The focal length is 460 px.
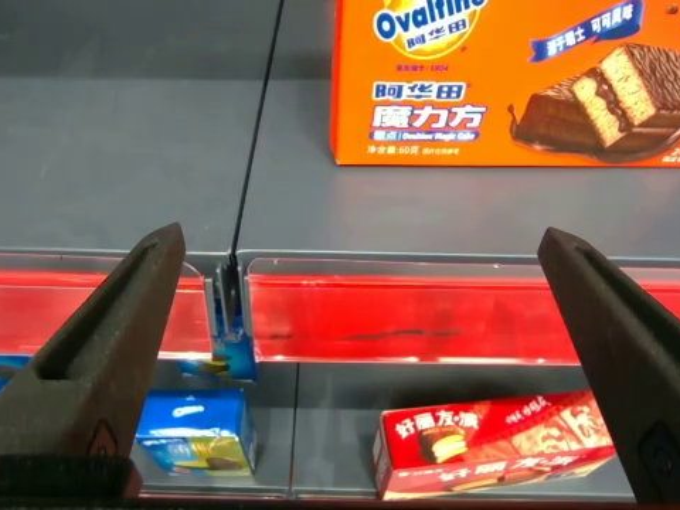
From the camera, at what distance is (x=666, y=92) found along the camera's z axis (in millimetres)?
208

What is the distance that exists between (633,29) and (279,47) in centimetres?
20.2

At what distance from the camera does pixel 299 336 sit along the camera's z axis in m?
0.211

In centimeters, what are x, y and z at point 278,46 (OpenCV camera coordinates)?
(-4.1, -13.9, 30.5)

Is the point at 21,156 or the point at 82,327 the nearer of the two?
the point at 82,327

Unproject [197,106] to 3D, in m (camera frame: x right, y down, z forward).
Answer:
(-0.082, -0.085, 0.262)

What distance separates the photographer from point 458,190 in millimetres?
226

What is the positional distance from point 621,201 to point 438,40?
121 millimetres

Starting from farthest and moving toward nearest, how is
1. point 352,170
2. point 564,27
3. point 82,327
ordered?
1. point 352,170
2. point 564,27
3. point 82,327

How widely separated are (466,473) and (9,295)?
0.432 m

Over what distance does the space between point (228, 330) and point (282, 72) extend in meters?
0.166

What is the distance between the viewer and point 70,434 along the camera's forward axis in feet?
0.216

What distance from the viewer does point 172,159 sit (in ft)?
0.771

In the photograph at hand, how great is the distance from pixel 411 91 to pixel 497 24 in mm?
42

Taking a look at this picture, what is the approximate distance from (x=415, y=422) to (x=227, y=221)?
35.1cm

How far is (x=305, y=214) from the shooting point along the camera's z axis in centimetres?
21.4

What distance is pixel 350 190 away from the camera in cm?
22.4

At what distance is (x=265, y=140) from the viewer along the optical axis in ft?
0.805

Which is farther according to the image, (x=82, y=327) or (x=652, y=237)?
(x=652, y=237)

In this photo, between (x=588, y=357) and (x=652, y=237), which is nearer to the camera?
(x=588, y=357)

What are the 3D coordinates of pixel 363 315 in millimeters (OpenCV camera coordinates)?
(10, 27, 204)

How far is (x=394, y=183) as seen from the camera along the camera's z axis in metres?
0.228

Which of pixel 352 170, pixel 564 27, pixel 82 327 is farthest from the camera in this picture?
pixel 352 170
